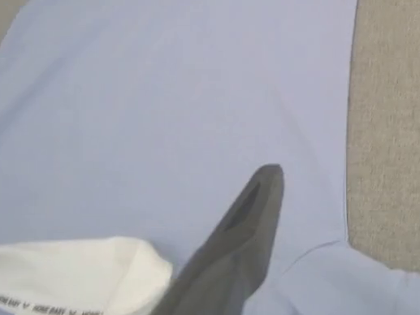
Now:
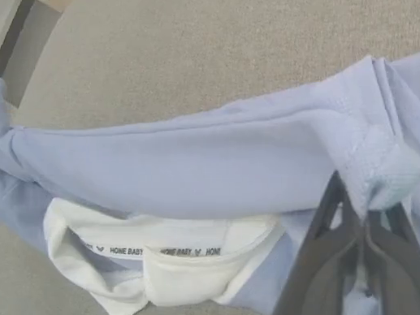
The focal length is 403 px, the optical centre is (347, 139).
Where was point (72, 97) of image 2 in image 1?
out of view
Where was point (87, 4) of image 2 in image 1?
out of view
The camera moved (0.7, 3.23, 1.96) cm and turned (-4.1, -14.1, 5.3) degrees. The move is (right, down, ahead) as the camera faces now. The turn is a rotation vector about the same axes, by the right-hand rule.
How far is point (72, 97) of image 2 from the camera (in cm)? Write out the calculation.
Match in image 1: out of view, so can't triangulate
Depth by eye ≈ 47.1 cm
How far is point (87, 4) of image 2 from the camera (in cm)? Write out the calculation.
Match in image 1: out of view, so can't triangulate
Depth by eye ≈ 57.6 cm
